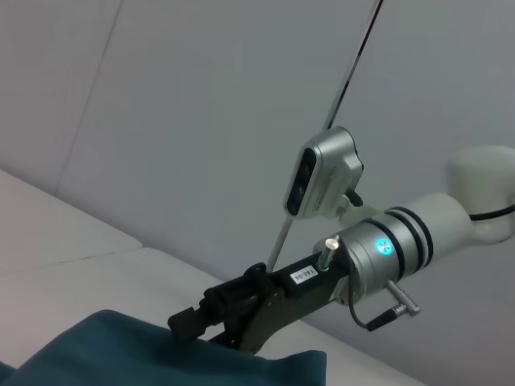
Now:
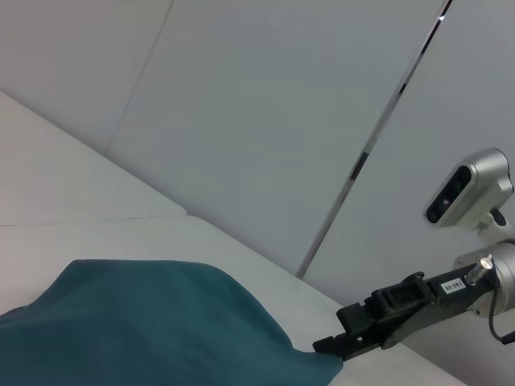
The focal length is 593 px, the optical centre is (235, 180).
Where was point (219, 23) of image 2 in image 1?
[157, 56]
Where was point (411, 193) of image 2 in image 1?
hidden
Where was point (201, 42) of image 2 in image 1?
[141, 75]
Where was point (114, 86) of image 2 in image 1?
[58, 125]
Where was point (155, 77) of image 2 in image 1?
[98, 113]
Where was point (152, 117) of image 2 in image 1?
[99, 152]
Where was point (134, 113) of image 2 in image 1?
[80, 150]
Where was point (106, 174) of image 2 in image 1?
[57, 215]
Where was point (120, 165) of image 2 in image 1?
[71, 203]
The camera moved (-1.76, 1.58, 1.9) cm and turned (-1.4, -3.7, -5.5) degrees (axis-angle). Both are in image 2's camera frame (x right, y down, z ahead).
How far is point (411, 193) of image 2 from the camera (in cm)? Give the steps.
In image 1: hidden, so can't triangulate
Depth by eye ≈ 80.6 cm
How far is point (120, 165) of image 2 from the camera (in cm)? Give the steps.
In image 1: (71, 203)
Lens distortion: small
Corrected for the turn = (71, 203) rotated by (1.4, 3.7, 5.5) degrees = (111, 175)
Shift in y = 175 - 165 = 10 px
Pixels from centre = 175 - 180 = -5 px
Depth = (focal length × move down - pixels from centre × move ahead) / shift = (593 × 1.58 - (-5) × 1.9) / 10 = (936.94 - (-9.5)) / 10 = 946.44 / 10 = 94.6 cm
